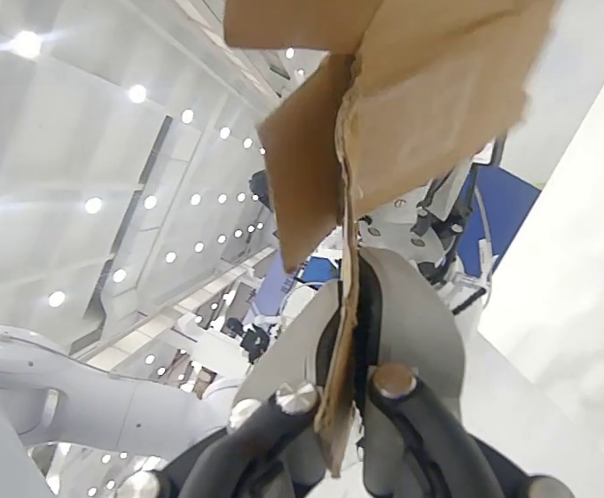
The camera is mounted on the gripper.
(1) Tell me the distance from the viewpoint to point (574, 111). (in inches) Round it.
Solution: About 100 inches.
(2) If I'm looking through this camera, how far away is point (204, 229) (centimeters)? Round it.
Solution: About 813 centimeters.
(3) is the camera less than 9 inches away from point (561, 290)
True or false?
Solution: False.
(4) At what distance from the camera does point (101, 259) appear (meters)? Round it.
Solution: About 6.68 meters.
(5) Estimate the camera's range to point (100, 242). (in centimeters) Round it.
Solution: About 663 centimeters.
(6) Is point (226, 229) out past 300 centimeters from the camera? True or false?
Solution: True.
